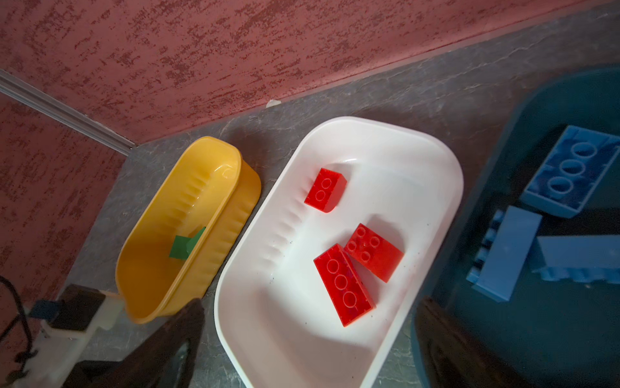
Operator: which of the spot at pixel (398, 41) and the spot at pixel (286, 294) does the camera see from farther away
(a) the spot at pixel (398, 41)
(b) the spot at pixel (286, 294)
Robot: (a)
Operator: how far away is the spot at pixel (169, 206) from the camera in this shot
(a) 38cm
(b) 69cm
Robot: (a)
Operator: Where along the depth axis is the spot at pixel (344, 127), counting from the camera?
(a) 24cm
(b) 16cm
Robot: (a)
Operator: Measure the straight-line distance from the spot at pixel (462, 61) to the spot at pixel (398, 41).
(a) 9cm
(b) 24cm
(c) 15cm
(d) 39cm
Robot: (a)
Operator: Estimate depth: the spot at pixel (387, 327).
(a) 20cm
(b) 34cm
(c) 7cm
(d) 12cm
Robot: (a)
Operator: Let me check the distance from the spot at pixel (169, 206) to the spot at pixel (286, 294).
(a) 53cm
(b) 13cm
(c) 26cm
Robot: (c)
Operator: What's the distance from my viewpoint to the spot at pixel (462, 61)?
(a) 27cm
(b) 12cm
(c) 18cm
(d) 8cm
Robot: (a)
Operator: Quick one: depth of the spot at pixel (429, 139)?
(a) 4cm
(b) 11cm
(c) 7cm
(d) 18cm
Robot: (d)
